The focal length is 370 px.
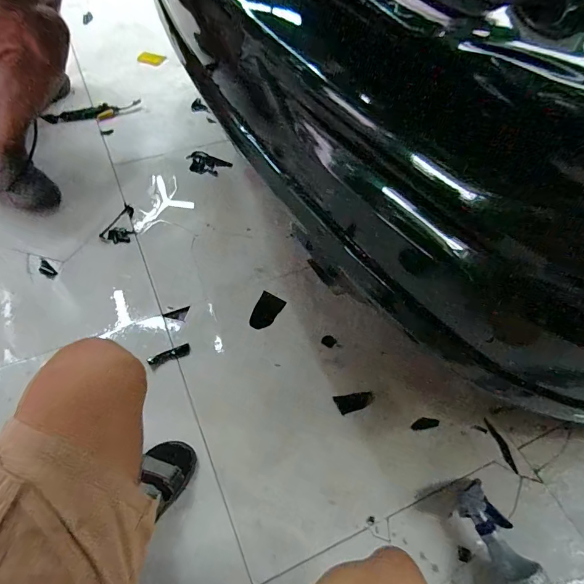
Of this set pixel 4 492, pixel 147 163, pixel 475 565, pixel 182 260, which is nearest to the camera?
pixel 4 492

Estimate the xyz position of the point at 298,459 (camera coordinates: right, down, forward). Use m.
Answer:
(0.012, 0.334, 0.705)

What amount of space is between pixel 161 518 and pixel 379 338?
2.007 ft

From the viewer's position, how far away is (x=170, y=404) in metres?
0.744

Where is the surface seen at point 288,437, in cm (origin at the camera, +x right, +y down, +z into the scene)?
(-0.9, 29.7, 72.5)

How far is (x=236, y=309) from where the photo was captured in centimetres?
91.5

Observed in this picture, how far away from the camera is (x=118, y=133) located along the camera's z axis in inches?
50.56

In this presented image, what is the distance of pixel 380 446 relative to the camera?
749mm

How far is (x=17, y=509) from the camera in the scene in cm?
26.0

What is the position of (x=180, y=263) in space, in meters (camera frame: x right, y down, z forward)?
(-0.312, -0.076, 1.023)

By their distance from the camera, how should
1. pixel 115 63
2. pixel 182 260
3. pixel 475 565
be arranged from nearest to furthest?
pixel 475 565
pixel 182 260
pixel 115 63

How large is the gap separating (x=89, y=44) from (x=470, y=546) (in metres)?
2.285

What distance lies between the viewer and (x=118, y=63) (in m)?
1.611

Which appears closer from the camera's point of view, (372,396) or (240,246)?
(372,396)

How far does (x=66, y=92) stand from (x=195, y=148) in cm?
51.5

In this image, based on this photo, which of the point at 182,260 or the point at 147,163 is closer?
the point at 182,260

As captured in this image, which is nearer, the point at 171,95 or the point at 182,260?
the point at 182,260

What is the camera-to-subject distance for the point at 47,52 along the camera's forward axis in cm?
89.9

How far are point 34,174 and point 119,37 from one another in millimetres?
1053

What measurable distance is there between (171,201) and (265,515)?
88.1cm

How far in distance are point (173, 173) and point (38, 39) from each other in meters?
0.434

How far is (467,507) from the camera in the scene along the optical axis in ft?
2.189

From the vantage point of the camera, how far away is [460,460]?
29.55 inches
